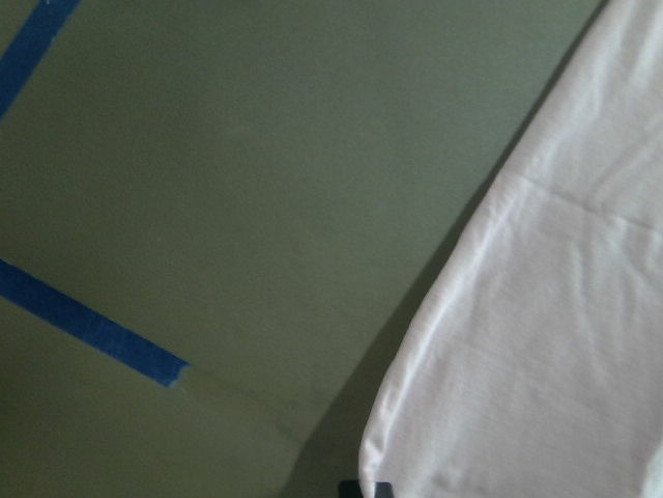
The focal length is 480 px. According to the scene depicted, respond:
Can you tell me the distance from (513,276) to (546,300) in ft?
0.051

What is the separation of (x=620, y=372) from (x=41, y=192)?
213 mm

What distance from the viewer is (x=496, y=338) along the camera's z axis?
0.174 m

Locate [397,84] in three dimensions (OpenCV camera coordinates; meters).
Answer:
(0.023, -0.059, 0.169)

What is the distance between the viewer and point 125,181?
15.9cm

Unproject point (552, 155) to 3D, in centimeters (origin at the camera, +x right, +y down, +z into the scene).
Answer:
(8.0, -3.5, 17.6)

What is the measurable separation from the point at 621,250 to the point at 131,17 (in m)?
0.191

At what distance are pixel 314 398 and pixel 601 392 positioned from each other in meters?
0.107

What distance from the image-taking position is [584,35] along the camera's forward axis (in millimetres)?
177

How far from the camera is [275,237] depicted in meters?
0.165

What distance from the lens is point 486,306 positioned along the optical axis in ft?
0.570

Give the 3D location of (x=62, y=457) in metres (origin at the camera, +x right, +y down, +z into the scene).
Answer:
(-0.088, 0.067, 0.157)

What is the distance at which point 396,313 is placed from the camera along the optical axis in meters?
0.170

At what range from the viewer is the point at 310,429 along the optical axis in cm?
16.7

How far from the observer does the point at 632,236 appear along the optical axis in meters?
0.180

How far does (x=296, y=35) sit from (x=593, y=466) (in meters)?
0.189

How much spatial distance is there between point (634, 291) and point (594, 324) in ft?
0.067

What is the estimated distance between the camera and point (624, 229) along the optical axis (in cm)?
18.0
